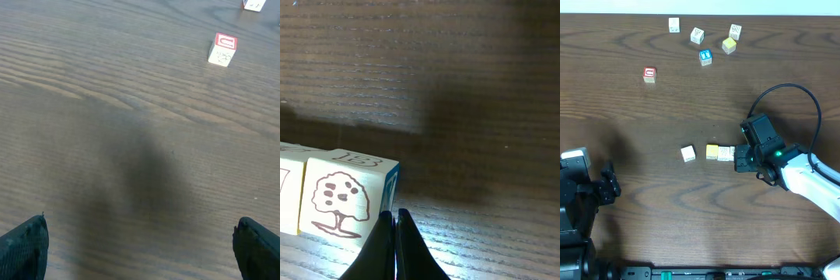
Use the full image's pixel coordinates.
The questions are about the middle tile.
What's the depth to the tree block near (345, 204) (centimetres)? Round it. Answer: 9
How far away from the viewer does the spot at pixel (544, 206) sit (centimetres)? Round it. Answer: 11
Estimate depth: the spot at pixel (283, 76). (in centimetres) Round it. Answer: 12
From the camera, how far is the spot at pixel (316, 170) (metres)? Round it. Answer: 0.09
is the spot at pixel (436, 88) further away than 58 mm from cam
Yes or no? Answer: yes
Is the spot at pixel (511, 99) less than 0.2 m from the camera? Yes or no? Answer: yes
